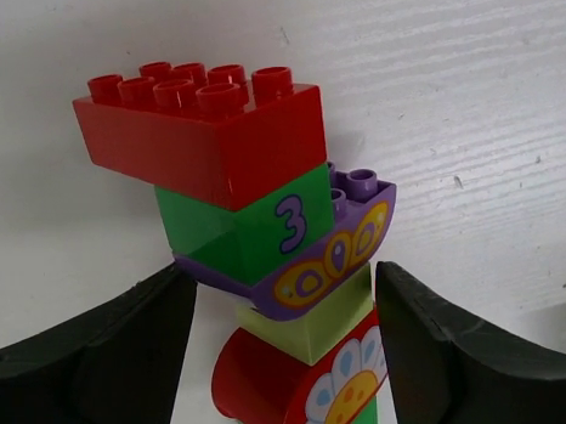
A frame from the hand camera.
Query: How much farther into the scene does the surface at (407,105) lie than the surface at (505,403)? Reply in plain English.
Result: Roughly 102 millimeters.
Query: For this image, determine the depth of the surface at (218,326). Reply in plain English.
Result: Estimated at 195 millimeters.
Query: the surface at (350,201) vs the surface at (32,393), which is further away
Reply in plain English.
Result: That would be the surface at (350,201).
